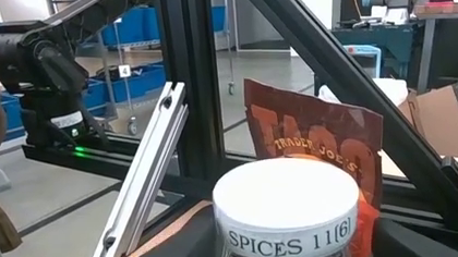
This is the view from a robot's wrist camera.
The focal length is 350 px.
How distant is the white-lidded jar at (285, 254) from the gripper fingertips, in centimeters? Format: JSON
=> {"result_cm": 1.7}
